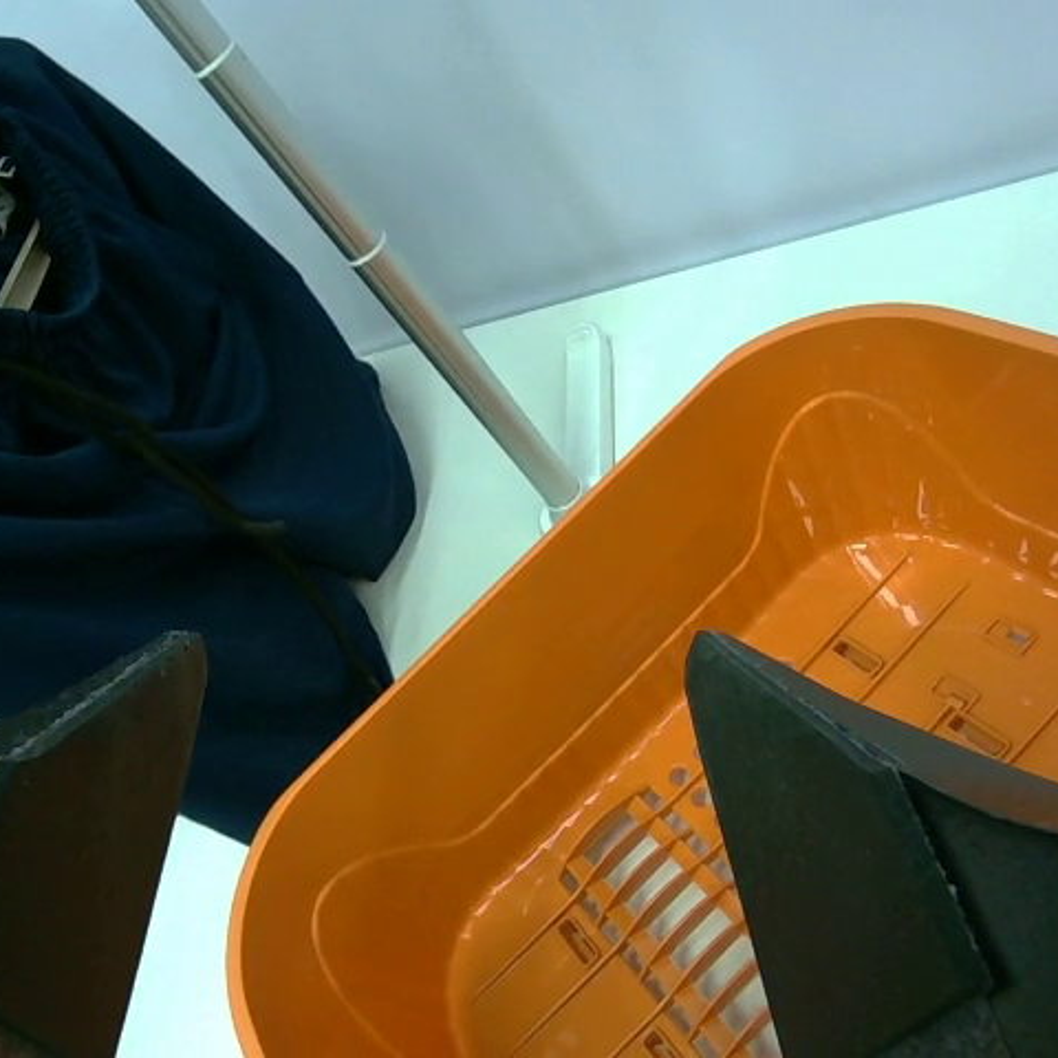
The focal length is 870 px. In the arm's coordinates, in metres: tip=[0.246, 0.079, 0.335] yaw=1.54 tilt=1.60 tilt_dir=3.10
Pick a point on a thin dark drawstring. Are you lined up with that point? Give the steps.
Thin dark drawstring: pixel (247, 532)
Going straight down, the gripper lands at: (821, 1013)
Error right in the picture: about -0.217 m
Error up in the picture: about 0.242 m
Picture right, in the arm's axes = (cos(yaw), sin(yaw)) = (cos(1.54), sin(1.54)) = (0.031, 1.000)
Picture up, in the arm's axes = (-sin(yaw), cos(yaw)) = (-1.000, 0.031)
Move = error right * picture right + error up * picture up = -0.217 * (0.031, 1.000) + 0.242 * (-1.000, 0.031) = (-0.249, -0.209) m
New position = tip + move = (0.246, 0.079) + (-0.249, -0.209) = (-0.003, -0.130) m
Distance to move = sqrt((-0.249)^2 + (-0.209)^2) = 0.325 m
Lined up (within 0.02 m)? 0.325 >= 0.02, so no
